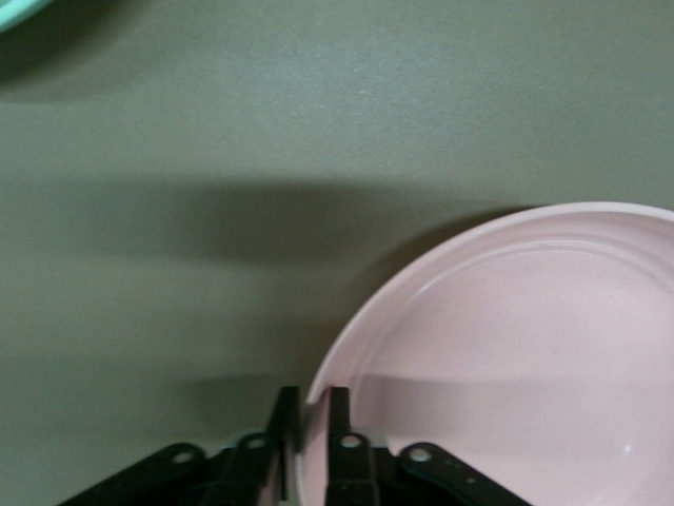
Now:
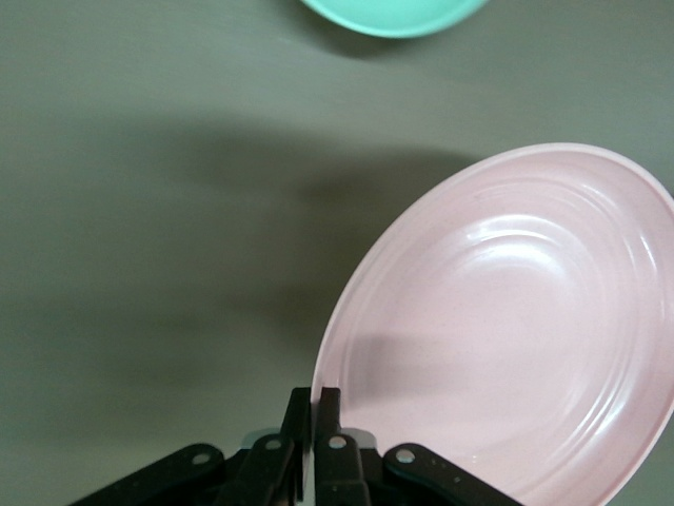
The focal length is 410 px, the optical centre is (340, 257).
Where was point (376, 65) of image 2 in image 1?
out of view
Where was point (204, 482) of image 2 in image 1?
on the gripper
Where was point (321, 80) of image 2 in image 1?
out of view
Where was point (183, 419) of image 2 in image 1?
out of view
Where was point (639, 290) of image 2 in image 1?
out of view
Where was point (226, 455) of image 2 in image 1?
on the gripper
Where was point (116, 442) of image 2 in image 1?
out of view
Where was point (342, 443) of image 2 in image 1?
on the gripper
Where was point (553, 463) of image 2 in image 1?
out of view
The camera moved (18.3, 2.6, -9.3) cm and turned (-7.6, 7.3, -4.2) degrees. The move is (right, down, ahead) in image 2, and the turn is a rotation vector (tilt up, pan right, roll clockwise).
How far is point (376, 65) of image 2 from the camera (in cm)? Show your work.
Match in image 1: out of view, so can't triangulate
Depth ≈ 24.9 cm
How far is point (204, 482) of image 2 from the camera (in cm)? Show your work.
Match in image 1: it moves with the camera, so can't triangulate
Depth ≈ 10.5 cm
